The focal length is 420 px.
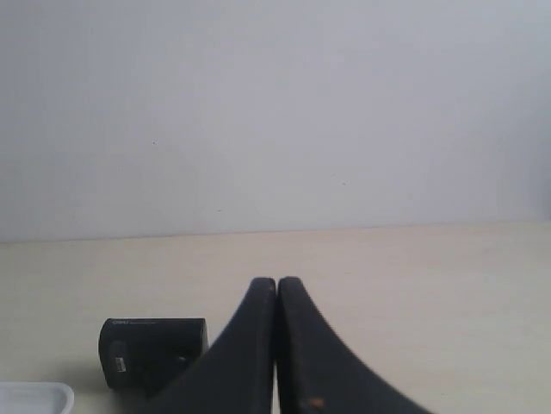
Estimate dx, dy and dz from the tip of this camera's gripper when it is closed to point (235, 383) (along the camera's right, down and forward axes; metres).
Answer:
(-0.008, -0.003, -0.052)

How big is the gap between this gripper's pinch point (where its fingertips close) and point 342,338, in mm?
368

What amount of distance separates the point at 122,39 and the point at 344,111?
337 millimetres

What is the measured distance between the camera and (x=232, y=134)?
656mm

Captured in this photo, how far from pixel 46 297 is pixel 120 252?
131 mm

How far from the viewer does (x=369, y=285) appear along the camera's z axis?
0.552m

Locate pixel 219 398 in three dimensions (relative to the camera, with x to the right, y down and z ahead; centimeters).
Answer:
(-0.8, 3.1, 6.4)

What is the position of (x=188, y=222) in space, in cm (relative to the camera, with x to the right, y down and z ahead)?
(-14.5, 5.4, 71.5)

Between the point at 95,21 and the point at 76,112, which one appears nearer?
the point at 95,21

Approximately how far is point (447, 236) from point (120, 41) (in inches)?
22.35

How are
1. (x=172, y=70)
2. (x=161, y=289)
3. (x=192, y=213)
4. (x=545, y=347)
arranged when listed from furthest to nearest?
(x=192, y=213) > (x=172, y=70) > (x=161, y=289) > (x=545, y=347)

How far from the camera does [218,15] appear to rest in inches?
23.27

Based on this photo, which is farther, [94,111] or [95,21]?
[94,111]

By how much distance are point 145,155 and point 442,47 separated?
47.0 cm

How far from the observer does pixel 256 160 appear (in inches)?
26.43

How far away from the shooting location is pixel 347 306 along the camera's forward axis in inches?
20.14

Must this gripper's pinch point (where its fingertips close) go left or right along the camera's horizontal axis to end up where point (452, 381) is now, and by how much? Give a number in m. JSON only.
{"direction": "right", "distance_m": 0.163}

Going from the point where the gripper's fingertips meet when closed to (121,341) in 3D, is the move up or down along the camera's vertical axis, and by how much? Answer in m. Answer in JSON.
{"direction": "down", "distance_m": 0.102}

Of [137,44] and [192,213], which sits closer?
[137,44]

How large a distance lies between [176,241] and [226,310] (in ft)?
0.725

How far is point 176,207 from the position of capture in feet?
2.316

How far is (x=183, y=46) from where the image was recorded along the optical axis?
23.95 inches

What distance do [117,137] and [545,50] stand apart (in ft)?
2.086

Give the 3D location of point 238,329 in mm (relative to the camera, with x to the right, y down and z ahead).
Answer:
(-7, 29, 88)

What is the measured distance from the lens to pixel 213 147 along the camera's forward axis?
26.19 inches

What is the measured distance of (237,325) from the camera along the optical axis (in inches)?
3.50

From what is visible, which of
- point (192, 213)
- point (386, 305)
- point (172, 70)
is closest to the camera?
point (386, 305)
